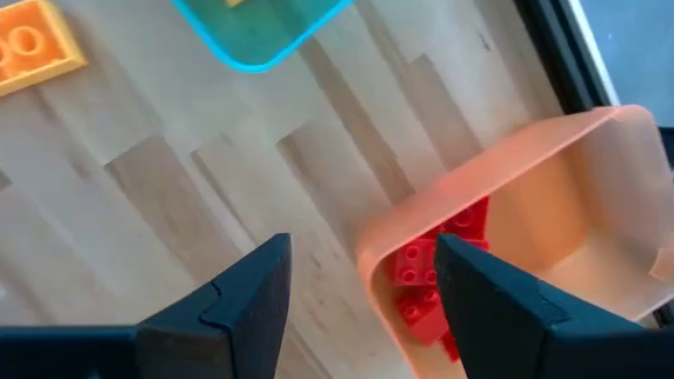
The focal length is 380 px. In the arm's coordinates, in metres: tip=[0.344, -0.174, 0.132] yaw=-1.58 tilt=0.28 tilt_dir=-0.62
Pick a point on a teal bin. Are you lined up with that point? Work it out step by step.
Teal bin: at (254, 31)
Going straight down, the gripper lands at: (311, 185)
Gap right in the picture ≈ -0.034 m
Gap up in the picture ≈ 0.093 m
Picture right, in the arm's axes = (cos(yaw), sin(yaw)) = (cos(-1.58), sin(-1.58)) = (-0.009, -1.000)
Picture up, in the arm's axes = (-sin(yaw), cos(yaw)) = (1.000, -0.009)
Move = gap right × picture right + gap up × picture up = -0.034 × (-0.009, -1.000) + 0.093 × (1.000, -0.009) = (0.093, 0.033) m
Target = tip + move = (0.344, -0.174) + (0.093, 0.033) = (0.437, -0.141) m
Length of the move = √(0.093² + 0.033²) = 0.099 m
Lined up (within 0.02 m)? 0.099 ≥ 0.02, so no
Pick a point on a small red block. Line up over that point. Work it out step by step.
Small red block: at (411, 266)
Going straight down, the gripper lands at: (311, 185)
Gap right in the picture ≈ 0.062 m
Gap up in the picture ≈ -0.052 m
Picture right, in the arm's axes = (cos(yaw), sin(yaw)) = (cos(-1.58), sin(-1.58)) = (-0.009, -1.000)
Picture up, in the arm's axes = (-sin(yaw), cos(yaw)) = (1.000, -0.009)
Move = gap right × picture right + gap up × picture up = 0.062 × (-0.009, -1.000) + (-0.052) × (1.000, -0.009) = (-0.053, -0.062) m
Target = tip + move = (0.344, -0.174) + (-0.053, -0.062) = (0.291, -0.236) m
Length of the move = √((-0.053)² + (-0.062)²) = 0.082 m
Lined up already (within 0.02 m)? 0.082 ≥ 0.02, so no
